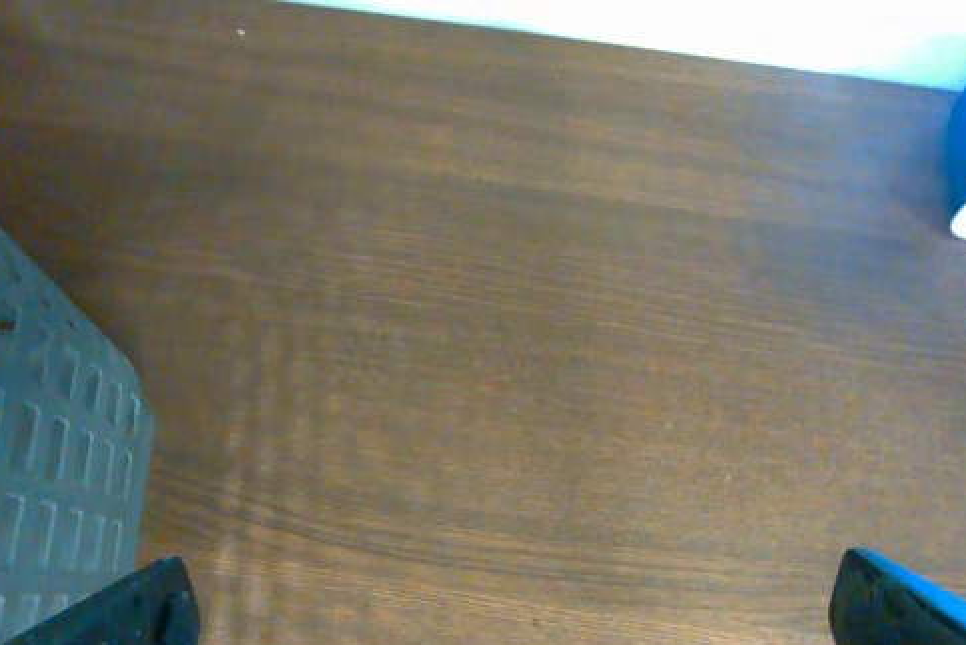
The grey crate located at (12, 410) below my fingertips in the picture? No.
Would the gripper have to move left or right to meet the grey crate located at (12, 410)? Left.
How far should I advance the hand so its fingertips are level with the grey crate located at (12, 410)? 0.157 m.
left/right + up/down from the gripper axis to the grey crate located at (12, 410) 0.208 m to the left, 0.062 m down.
